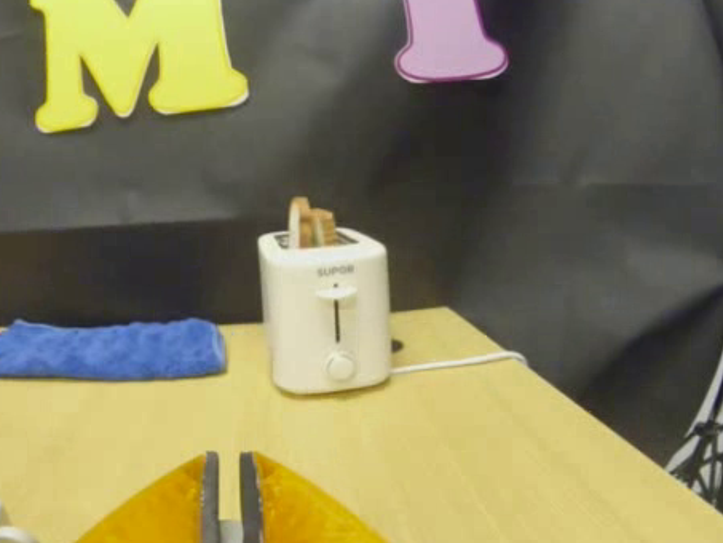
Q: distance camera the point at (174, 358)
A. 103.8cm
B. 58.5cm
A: B. 58.5cm
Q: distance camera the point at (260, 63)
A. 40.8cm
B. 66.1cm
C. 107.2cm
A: B. 66.1cm
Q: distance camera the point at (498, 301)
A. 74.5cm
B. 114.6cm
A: A. 74.5cm
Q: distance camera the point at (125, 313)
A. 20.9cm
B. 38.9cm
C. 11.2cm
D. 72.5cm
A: D. 72.5cm
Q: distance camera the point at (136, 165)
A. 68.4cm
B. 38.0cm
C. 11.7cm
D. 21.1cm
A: A. 68.4cm
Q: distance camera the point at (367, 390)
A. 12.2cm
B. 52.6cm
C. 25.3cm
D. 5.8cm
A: B. 52.6cm
